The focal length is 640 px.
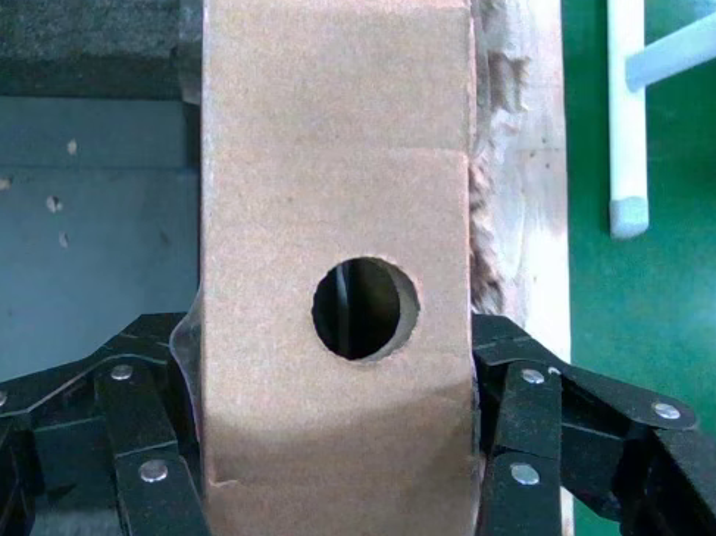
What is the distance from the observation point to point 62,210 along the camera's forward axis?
1.253ft

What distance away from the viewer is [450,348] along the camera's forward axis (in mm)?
121

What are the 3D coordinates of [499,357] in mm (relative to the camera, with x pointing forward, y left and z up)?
(128, -27, -17)

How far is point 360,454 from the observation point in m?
0.118

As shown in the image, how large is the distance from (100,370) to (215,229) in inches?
1.33

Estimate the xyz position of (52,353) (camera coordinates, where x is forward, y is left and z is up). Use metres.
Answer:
(0.384, 0.192, -0.054)

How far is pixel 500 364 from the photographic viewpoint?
0.125 metres

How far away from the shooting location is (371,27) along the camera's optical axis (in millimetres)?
117

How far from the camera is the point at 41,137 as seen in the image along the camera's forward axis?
1.203 feet

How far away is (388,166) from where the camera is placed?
0.118 m

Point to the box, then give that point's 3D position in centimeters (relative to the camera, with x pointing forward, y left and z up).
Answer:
(334, 253), at (11.6, 0.5, 0.3)

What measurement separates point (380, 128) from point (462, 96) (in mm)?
17

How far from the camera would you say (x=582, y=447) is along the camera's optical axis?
0.116 metres

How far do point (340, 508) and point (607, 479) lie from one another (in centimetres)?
4.7

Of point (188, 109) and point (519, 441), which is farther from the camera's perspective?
point (188, 109)

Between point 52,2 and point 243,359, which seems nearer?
point 243,359

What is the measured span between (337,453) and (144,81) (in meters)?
0.288
